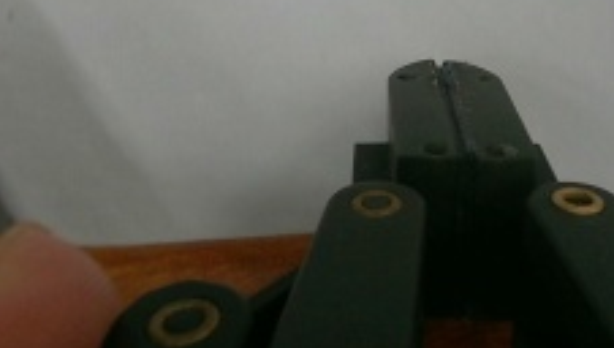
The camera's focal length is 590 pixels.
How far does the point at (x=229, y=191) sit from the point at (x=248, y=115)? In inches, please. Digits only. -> 0.6
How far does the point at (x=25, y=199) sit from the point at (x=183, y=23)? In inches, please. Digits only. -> 1.8
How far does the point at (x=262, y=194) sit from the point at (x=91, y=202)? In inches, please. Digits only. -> 1.3
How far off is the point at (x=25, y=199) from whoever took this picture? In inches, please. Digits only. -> 4.8
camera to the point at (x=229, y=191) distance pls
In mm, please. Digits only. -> 116
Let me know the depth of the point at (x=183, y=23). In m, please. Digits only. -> 0.118
